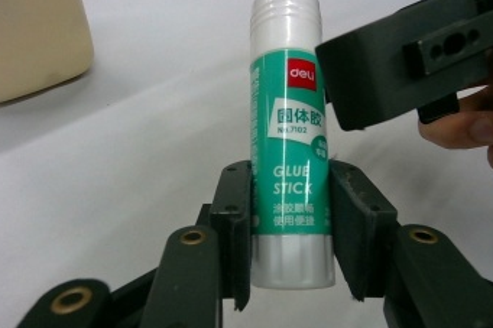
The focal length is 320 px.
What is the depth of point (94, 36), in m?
0.251
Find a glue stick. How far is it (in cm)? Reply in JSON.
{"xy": [289, 156], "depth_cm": 7.9}
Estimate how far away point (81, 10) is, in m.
0.187
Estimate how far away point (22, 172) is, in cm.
17.1
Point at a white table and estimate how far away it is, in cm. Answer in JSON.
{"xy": [103, 187], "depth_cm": 17.4}
